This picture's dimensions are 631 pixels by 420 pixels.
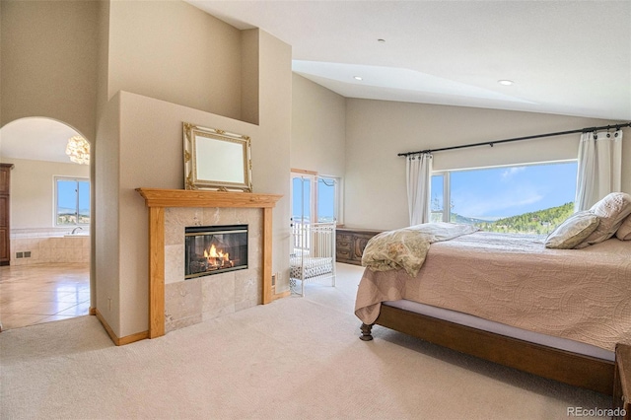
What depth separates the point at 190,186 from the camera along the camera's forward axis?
3.10 meters

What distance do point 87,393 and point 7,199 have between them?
243 inches

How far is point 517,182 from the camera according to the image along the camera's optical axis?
497 cm

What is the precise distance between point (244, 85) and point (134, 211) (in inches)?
89.2

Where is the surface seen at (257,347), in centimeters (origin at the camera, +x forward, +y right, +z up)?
(261, -51, -121)

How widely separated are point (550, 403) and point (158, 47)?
4.66m

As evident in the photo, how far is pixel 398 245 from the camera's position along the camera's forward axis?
2555 mm

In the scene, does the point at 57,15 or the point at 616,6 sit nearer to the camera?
the point at 616,6

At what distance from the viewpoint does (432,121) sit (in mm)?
5859

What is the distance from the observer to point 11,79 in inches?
116

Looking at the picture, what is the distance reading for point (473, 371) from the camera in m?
2.24

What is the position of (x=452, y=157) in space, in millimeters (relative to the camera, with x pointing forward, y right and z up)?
(5637, 2588, 1000)

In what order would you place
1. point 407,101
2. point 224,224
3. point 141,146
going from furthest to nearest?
point 407,101 > point 224,224 > point 141,146

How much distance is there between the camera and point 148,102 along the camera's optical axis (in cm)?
284

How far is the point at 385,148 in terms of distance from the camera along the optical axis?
658cm

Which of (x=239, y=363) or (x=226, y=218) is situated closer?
(x=239, y=363)

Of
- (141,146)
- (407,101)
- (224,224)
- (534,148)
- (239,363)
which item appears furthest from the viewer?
(407,101)

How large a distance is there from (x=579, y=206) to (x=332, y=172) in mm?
4410

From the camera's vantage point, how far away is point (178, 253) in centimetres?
301

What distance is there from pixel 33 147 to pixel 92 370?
6243mm

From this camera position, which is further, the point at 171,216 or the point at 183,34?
the point at 183,34

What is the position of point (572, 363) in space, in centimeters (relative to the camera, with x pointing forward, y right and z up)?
(182, 157, -94)

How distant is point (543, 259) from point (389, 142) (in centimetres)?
486
